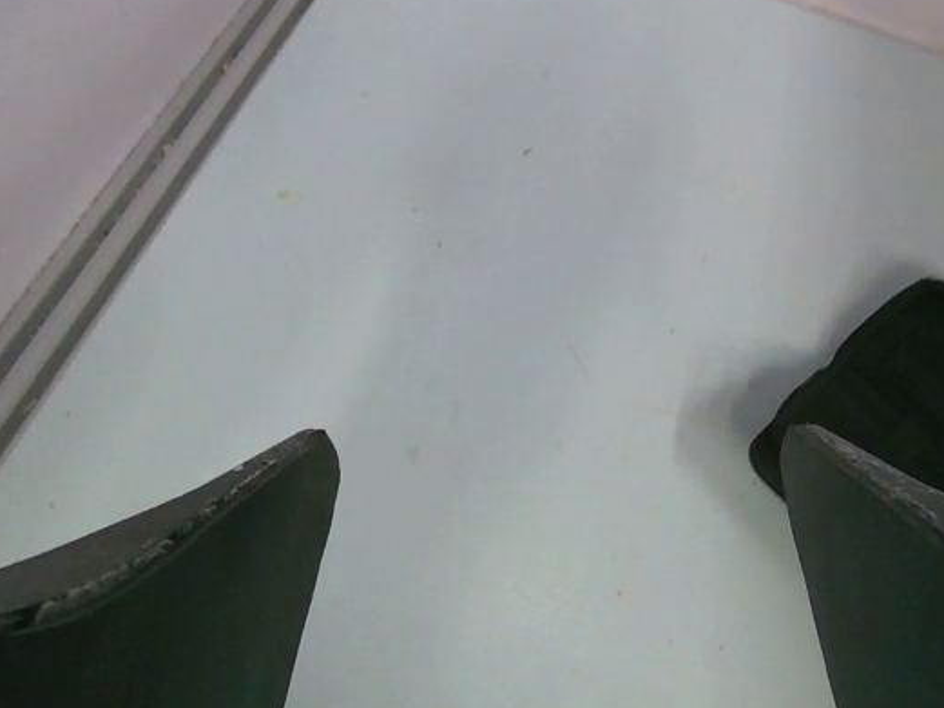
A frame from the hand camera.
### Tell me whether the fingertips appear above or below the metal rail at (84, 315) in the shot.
below

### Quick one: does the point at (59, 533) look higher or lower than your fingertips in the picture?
lower

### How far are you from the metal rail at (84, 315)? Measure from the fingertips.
approximately 0.348 meters

